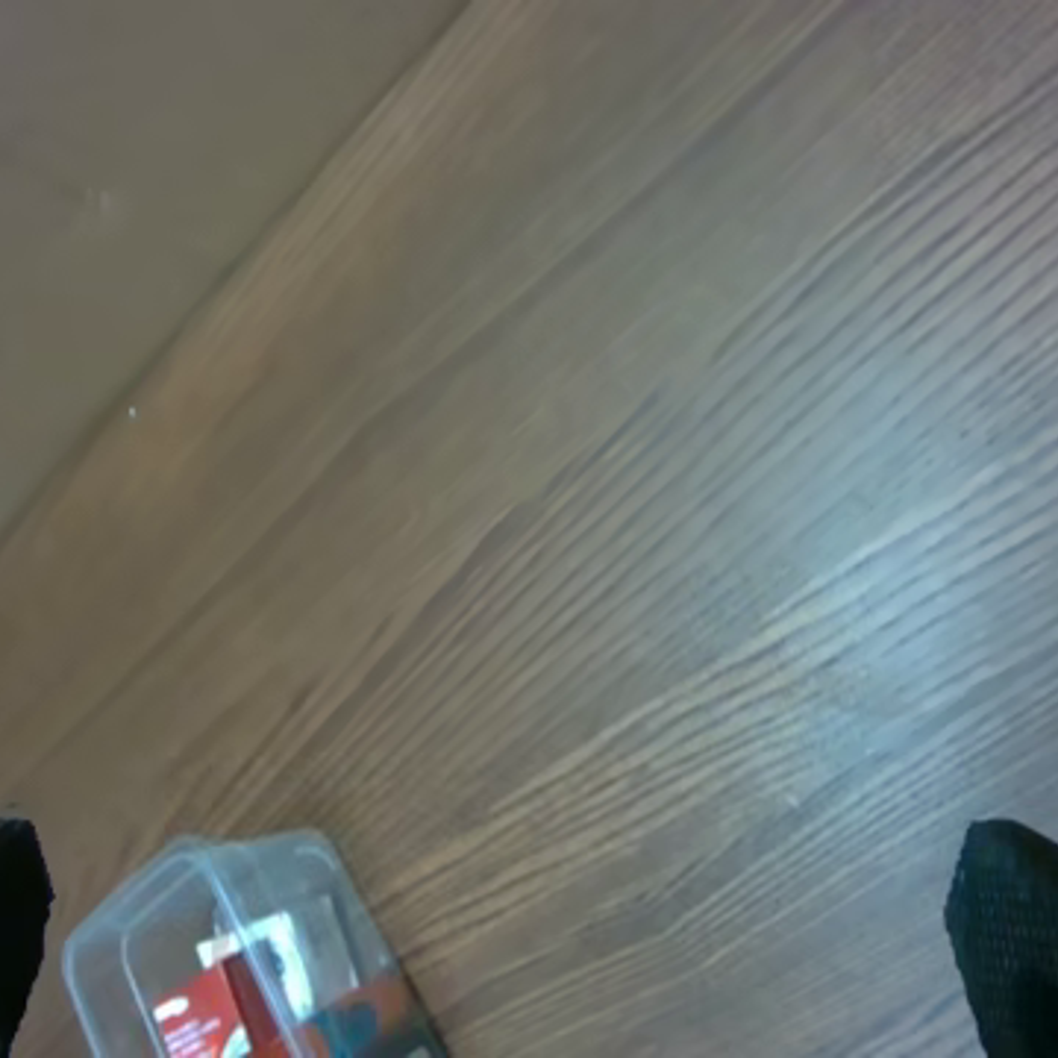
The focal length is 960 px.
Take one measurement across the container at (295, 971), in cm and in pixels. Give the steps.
True size ≈ 17.1 cm
Edges: (66, 944), (386, 944)
Size in the image = 386 − 66 = 320 px
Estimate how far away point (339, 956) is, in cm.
49.6
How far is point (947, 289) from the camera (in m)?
0.403
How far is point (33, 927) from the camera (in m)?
0.095
